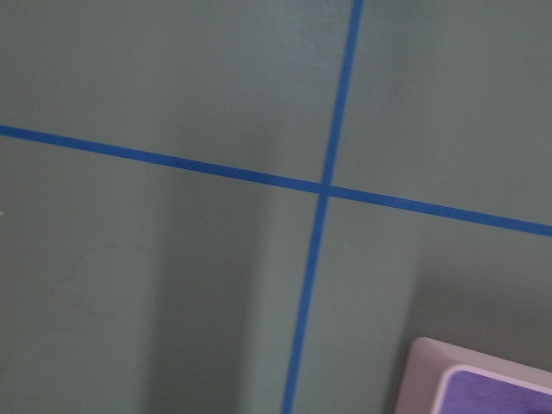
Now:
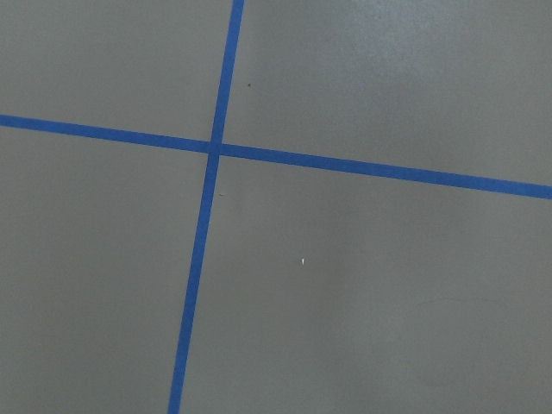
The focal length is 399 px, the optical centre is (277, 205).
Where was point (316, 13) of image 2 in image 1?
[26, 13]
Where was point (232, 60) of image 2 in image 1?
out of view
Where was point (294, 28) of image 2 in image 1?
[8, 24]
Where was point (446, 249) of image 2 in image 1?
[113, 207]
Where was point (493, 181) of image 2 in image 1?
[151, 154]
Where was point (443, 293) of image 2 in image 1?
[109, 242]
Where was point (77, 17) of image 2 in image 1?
out of view
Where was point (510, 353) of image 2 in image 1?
[156, 290]
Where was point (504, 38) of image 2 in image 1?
[166, 42]
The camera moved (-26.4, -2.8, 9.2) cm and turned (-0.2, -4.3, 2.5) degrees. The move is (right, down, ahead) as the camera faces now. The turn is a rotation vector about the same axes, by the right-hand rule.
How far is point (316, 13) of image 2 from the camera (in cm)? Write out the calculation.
Same point in image 1: (26, 13)
Lens distortion: small
Corrected for the turn = (26, 13) rotated by (0.2, 4.3, -2.5) degrees = (58, 30)
Disparity in x = 58 − 316 = -258 px
Pixels from centre = 58 − 277 = -219 px
Depth = (focal length × move right − pixels from centre × move ahead) ÷ disparity = (399 × (-26.4) − (-219) × 9.2) ÷ (-258) = (-10533.6 − (-2014.8)) ÷ (-258) = -8518.8 ÷ (-258) = 33.0 cm
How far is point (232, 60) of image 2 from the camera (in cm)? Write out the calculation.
Same point in image 1: out of view, so can't triangulate
Depth by eye ≈ 33.5 cm
